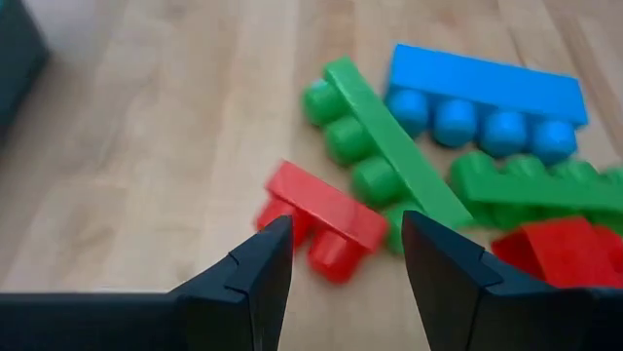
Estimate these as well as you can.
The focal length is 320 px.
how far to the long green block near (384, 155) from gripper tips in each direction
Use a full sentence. Using the gripper's own axes, the move from the fingertips to the long green block near (384, 155) is 1.1in right, 0.4in up and 2.7in forward.
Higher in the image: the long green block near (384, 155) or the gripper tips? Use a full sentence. In the image, the long green block near (384, 155) appears higher than the gripper tips.
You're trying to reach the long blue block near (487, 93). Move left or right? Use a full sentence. Compared with the jaws, the long blue block near (487, 93) is off to the right.
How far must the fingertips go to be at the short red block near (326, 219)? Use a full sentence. The distance separating the short red block near (326, 219) from the fingertips is 1.6in.
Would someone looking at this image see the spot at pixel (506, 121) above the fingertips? Yes.
